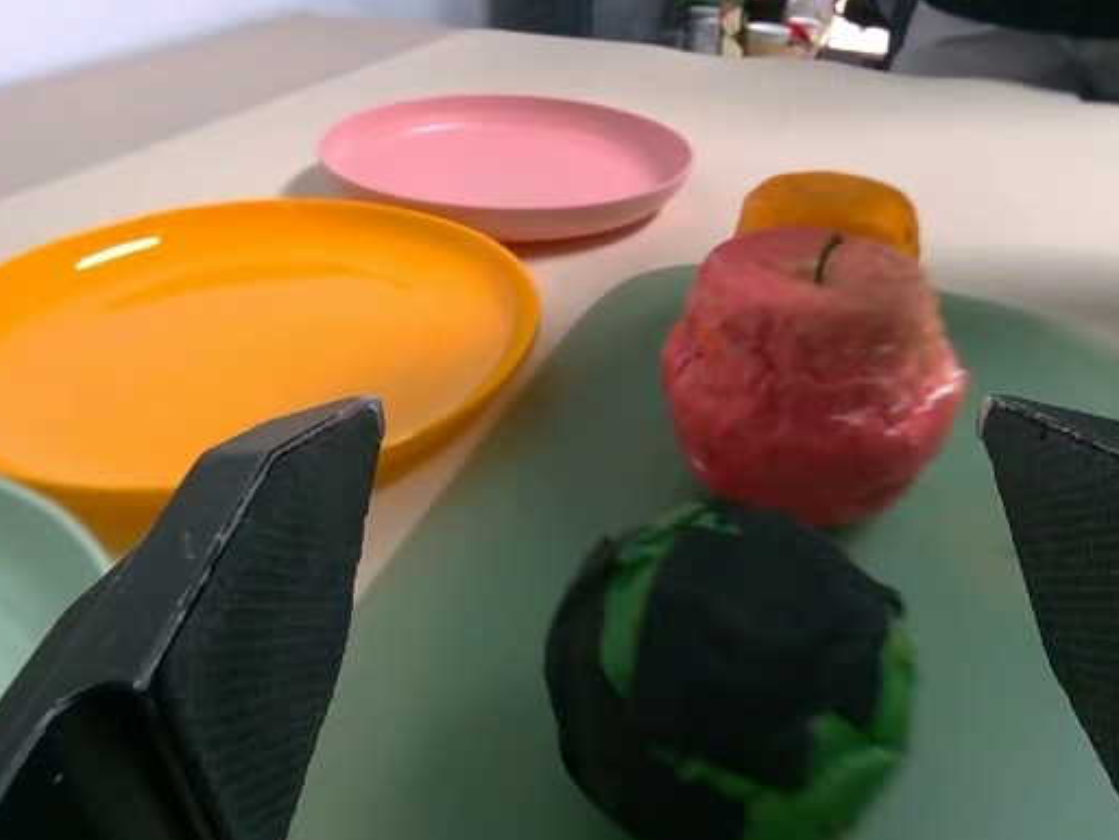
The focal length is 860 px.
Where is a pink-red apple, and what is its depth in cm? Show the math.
Pixel: (814, 376)
Edge pixels: (674, 328), (954, 419)
Apparent size = √((954 − 674)² + (419 − 328)²) = 294 px
True size ≈ 7.6 cm
Distance from the camera = focal length × true size ÷ apparent size = 860 × 7.6 ÷ 294 = 22.2 cm
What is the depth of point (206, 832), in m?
0.06
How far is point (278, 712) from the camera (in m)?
0.07
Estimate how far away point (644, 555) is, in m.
0.15
